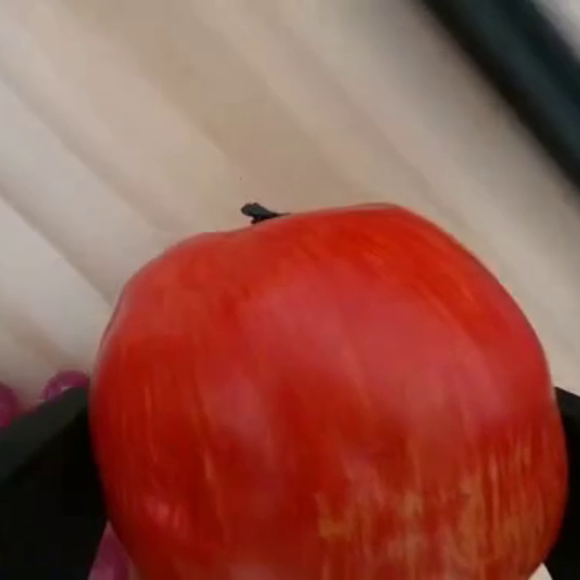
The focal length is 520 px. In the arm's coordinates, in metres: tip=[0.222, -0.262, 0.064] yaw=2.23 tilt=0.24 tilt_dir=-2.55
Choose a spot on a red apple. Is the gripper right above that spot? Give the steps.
Red apple: at (324, 395)
Going straight down, the gripper lands at: (314, 380)
Offset right in the image ≈ -0.003 m
Offset up in the image ≈ 0.010 m (measured parallel to the ground, though from here the point appears below the landing spot)
Image right, in the arm's axes = (cos(yaw), sin(yaw)) = (cos(2.23), sin(2.23)) = (-0.612, 0.790)
Image up, in the arm's axes = (-sin(yaw), cos(yaw)) = (-0.790, -0.612)
Move = offset right · image right + offset up · image up = -0.003 · (-0.612, 0.790) + 0.010 · (-0.790, -0.612) = (-0.006, -0.008) m
Target = tip + move = (0.222, -0.262) + (-0.006, -0.008) = (0.216, -0.270) m
Length of the move = √((-0.006)² + (-0.008)²) = 0.010 m
Lined up (within 0.02 m)? 0.010 < 0.02, so yes
